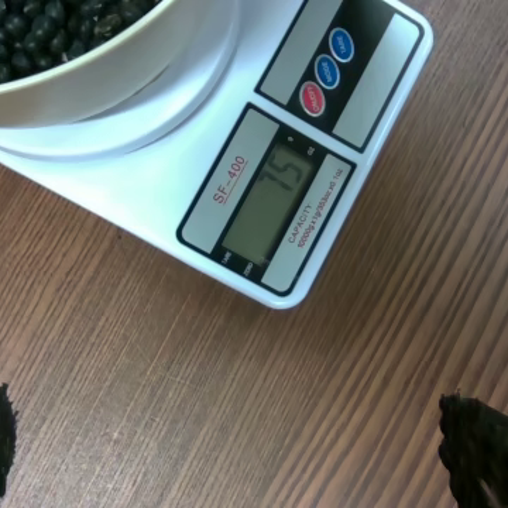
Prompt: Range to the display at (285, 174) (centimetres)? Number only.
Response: 20.1

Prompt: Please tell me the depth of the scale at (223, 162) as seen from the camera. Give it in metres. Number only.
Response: 0.198

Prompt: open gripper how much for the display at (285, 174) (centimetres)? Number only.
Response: 2.0

